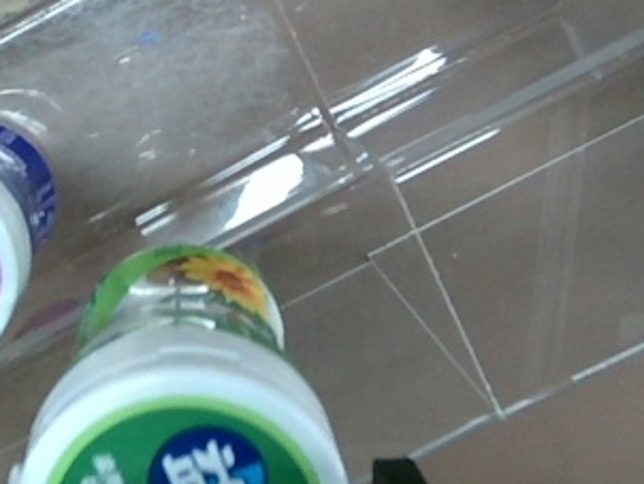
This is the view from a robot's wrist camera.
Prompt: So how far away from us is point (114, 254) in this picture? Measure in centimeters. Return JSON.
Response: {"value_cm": 34.8}

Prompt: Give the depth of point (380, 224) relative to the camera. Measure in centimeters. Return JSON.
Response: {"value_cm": 36.8}

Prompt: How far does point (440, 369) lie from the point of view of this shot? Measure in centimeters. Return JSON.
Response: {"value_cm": 39.0}

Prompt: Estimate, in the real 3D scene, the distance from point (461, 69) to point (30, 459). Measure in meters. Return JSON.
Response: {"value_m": 0.275}

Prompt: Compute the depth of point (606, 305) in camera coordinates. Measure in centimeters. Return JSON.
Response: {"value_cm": 39.6}

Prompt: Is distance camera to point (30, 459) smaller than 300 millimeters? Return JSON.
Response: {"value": true}

